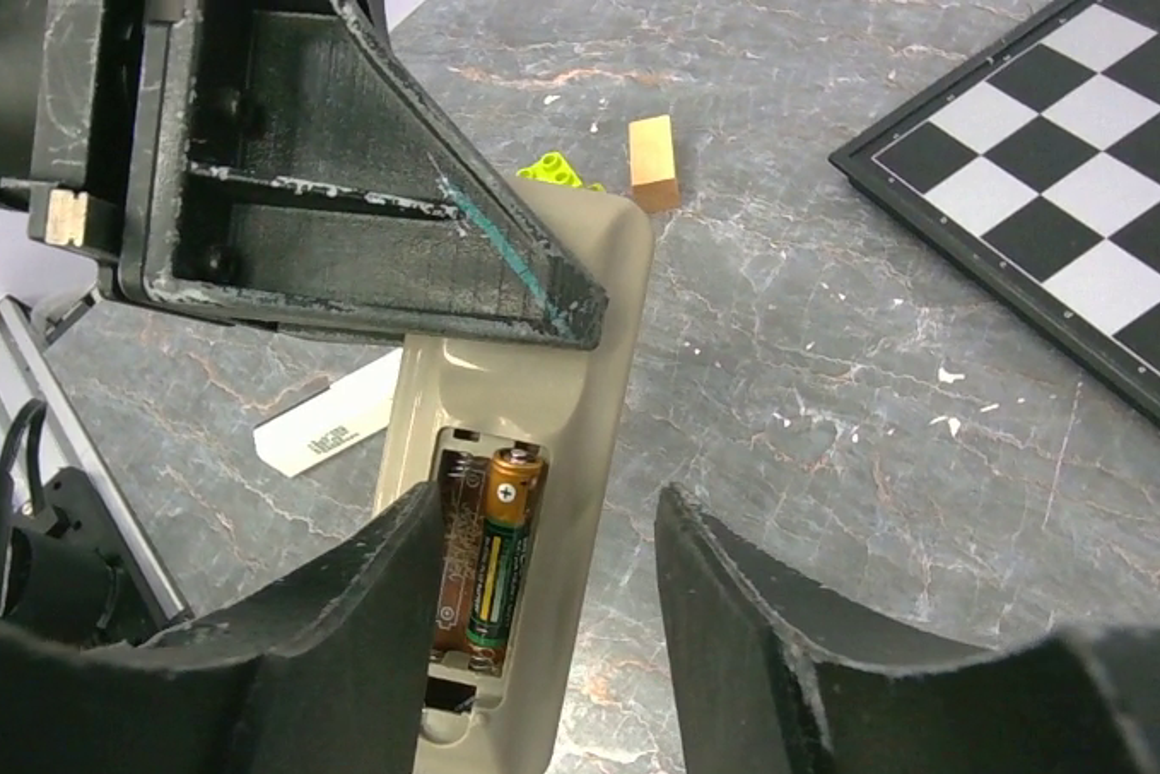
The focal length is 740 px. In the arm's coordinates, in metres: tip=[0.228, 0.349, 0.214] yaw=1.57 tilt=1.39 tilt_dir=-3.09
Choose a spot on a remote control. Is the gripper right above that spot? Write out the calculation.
Remote control: pixel (573, 496)
Going straight down, the gripper lands at: (547, 496)
Gap right in the picture ≈ 0.004 m
Gap up in the picture ≈ 0.002 m
Picture right, in the arm's axes = (cos(yaw), sin(yaw)) = (cos(1.57), sin(1.57)) = (0.001, 1.000)
Picture up, in the arm's axes = (-sin(yaw), cos(yaw)) = (-1.000, 0.001)
Move = gap right × picture right + gap up × picture up = 0.004 × (0.001, 1.000) + 0.002 × (-1.000, 0.001) = (-0.002, 0.004) m
Goal = tip + move = (0.228, 0.349) + (-0.002, 0.004) = (0.226, 0.353) m
Length of the move = √((-0.002)² + 0.004²) = 0.004 m
Lined up (within 0.02 m)? 0.004 < 0.02, so yes
